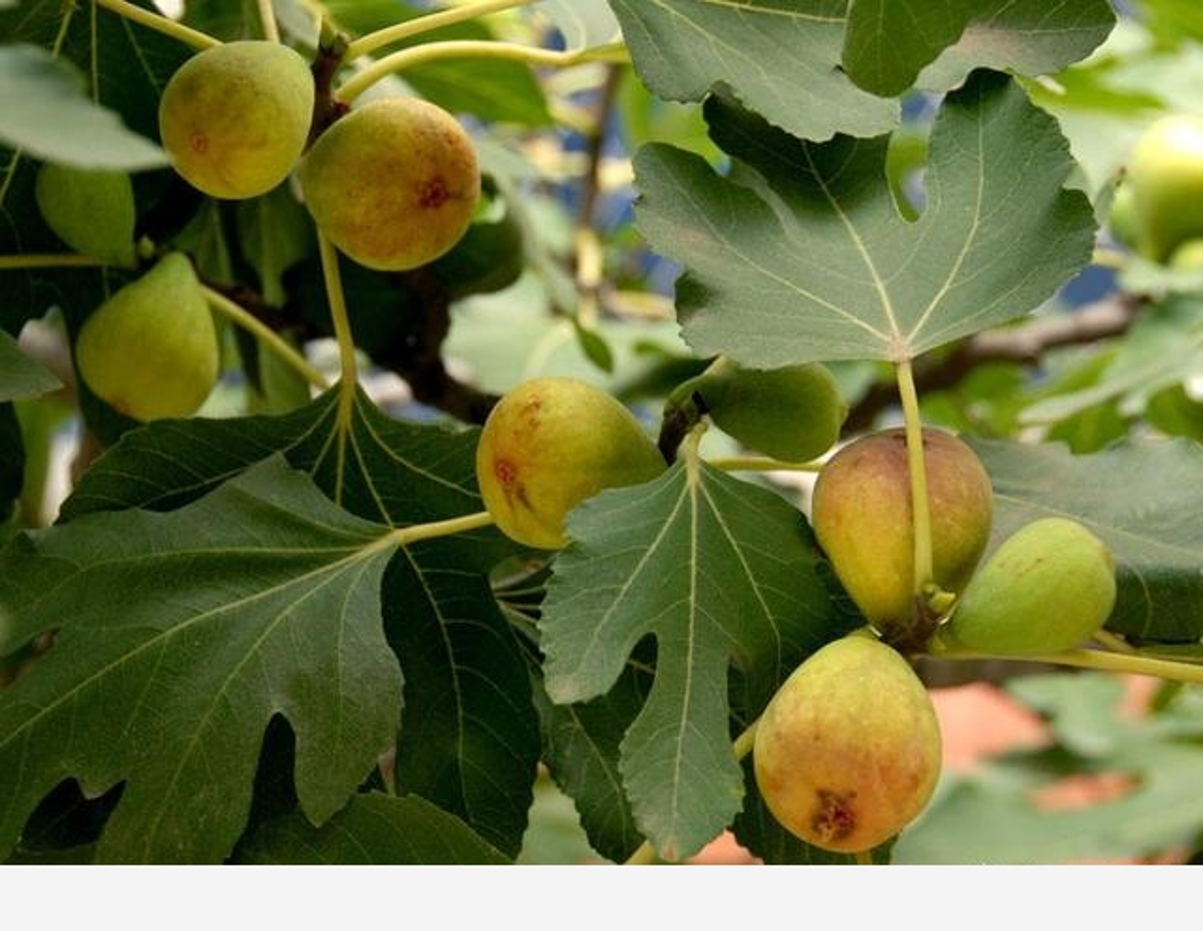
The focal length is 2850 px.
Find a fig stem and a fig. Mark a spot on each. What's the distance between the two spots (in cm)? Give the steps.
Fig stem: pixel (472, 51), depth ≈ 83.5 cm
Fig: pixel (848, 747), depth ≈ 65.7 cm
Gap across the image ≈ 20.9 cm
Depth gap = 83.5 - 65.7 = 17.8 cm
Distance = √(gap across the image² + depth gap²) = √(20.9² + 17.8²) = 27.5 cm
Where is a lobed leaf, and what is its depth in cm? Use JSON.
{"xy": [858, 237], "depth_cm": 76.3}
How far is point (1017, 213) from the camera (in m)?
0.750
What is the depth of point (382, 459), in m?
0.830
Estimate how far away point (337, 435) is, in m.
0.840
